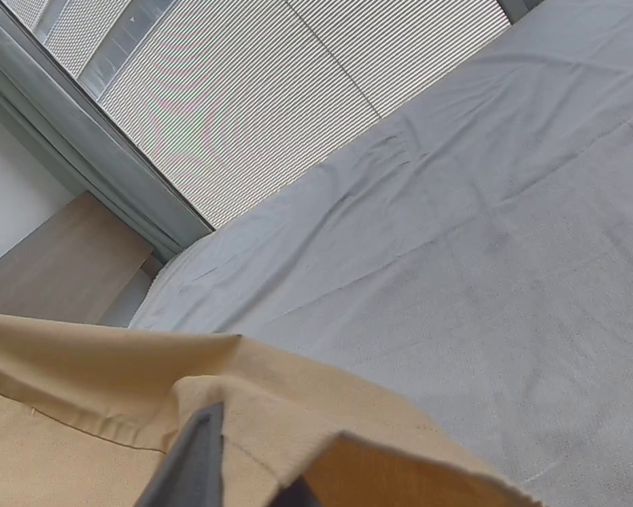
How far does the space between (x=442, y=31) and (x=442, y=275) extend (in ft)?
3.161

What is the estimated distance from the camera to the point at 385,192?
0.664 meters

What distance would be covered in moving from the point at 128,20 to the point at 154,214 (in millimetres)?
759

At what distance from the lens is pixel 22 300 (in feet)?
2.789

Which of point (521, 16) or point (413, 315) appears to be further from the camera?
point (521, 16)

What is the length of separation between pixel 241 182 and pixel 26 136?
96.0cm

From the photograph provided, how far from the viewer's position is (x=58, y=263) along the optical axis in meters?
1.008

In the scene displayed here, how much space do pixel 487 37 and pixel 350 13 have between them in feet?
1.485

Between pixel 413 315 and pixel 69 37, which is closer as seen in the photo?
pixel 413 315

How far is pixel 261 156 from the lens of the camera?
1.264 metres

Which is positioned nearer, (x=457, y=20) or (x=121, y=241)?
(x=457, y=20)

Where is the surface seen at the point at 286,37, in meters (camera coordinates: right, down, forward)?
(-0.070, -0.701, 1.031)

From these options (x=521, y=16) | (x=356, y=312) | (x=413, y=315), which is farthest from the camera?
(x=521, y=16)

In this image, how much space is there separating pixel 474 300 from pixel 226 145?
3.641ft

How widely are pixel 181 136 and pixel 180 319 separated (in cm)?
76.2

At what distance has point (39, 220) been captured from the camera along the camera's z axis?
3.524ft

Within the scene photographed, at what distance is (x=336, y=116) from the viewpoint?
117.2cm

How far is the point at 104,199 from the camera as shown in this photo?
4.066 feet

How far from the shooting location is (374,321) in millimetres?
437

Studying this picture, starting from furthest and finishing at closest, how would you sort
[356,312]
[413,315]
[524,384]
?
[356,312]
[413,315]
[524,384]

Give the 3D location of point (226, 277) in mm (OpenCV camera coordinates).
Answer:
(-221, 63, 857)

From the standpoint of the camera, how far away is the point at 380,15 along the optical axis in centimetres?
98.4

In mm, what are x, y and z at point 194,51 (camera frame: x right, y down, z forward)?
(-402, -710, 1057)
